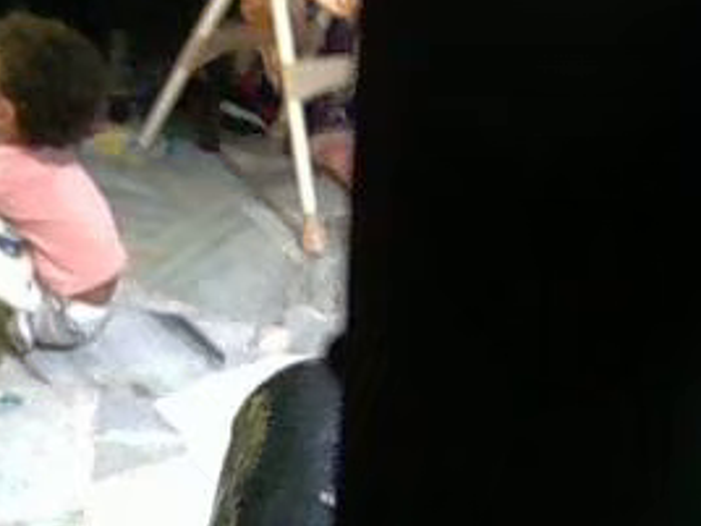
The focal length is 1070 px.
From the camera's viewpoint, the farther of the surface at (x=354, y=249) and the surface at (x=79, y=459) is the surface at (x=79, y=459).
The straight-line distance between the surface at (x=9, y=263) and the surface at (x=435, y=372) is 161.4 centimetres.
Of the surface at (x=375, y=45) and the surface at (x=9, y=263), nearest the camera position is the surface at (x=375, y=45).
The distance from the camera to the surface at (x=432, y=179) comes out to 5.5 centimetres.
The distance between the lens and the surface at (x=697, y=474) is 5.6 centimetres.
